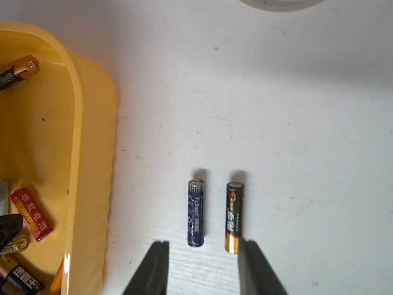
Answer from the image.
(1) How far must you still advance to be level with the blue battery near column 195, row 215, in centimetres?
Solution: 7.9 centimetres
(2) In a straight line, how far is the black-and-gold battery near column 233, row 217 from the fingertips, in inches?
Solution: 3.9 inches
